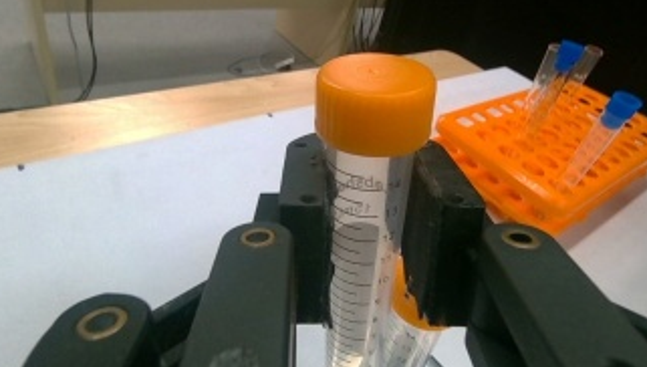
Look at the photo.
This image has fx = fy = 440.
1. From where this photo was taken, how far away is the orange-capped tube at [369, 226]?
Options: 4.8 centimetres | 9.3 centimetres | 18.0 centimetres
9.3 centimetres
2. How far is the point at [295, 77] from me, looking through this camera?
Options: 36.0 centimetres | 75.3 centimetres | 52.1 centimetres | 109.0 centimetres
52.1 centimetres
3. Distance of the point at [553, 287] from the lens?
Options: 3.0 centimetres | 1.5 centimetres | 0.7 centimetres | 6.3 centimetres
6.3 centimetres
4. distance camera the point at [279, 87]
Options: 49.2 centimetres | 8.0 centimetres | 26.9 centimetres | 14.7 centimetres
49.2 centimetres
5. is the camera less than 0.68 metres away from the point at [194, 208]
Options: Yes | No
Yes
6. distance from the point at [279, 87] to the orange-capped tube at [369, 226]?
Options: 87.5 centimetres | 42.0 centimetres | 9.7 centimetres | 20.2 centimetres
42.0 centimetres
